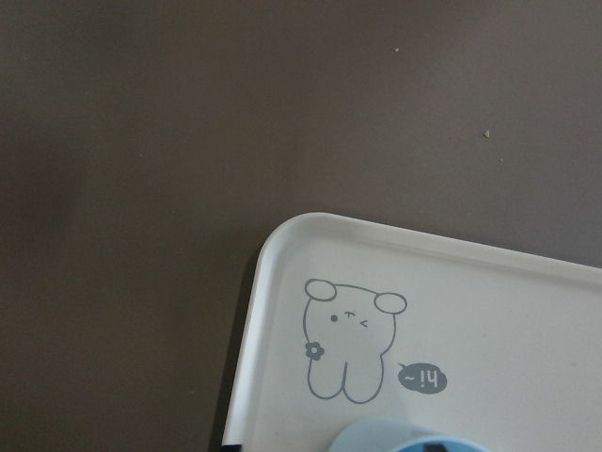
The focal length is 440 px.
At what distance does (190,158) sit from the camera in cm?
25.7

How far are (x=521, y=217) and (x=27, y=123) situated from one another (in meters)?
0.30

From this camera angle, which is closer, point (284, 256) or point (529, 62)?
point (284, 256)

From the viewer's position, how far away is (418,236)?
0.26 meters

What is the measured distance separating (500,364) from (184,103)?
242 millimetres

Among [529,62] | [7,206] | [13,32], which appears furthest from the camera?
[529,62]

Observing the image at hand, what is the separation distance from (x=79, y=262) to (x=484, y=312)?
23.3 cm

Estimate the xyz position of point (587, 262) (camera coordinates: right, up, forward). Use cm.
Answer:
(18.1, -2.1, 27.6)

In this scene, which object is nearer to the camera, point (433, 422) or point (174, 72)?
point (433, 422)

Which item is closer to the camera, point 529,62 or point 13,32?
point 13,32

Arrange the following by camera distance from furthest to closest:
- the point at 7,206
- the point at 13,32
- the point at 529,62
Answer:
the point at 529,62 → the point at 13,32 → the point at 7,206

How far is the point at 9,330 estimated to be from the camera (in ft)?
0.74

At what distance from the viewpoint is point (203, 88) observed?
26.7 cm

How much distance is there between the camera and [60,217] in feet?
0.79

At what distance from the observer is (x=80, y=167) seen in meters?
0.25

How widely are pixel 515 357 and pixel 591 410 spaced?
0.05m

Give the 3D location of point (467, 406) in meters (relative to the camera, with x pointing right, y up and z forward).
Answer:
(0.094, -0.101, 0.247)

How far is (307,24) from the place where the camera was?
285mm

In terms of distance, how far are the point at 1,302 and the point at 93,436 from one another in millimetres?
85

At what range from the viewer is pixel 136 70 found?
0.866ft

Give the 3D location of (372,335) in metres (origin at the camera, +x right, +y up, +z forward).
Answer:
(0.040, -0.061, 0.249)

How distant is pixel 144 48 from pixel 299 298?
0.18 meters

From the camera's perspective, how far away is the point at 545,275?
0.27 metres
